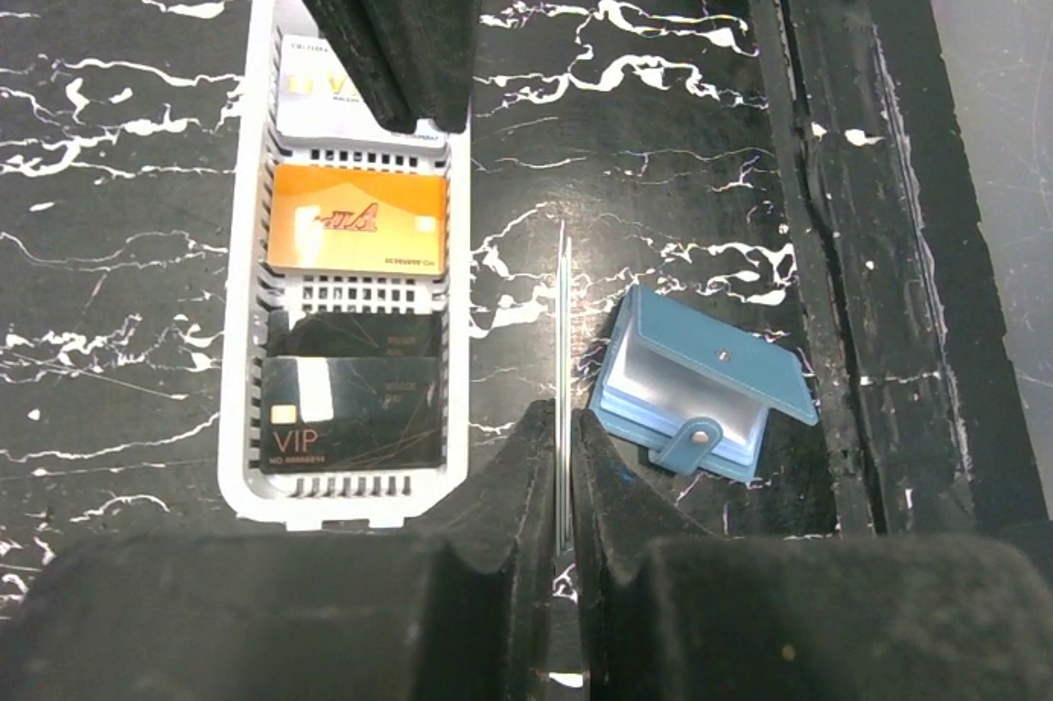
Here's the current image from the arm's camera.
> Suppose a sheet of paper hides the photo's left half. Would most of the black VIP card at pixel (349, 408) be hidden?
yes
> Which half of the frame is the better place to drop a tool that must not touch the black VIP card at pixel (349, 408), left or right?
right
> Turning the picture 90 degrees clockwise into portrait, which half would hold the orange card at pixel (358, 221), the top or bottom?
top
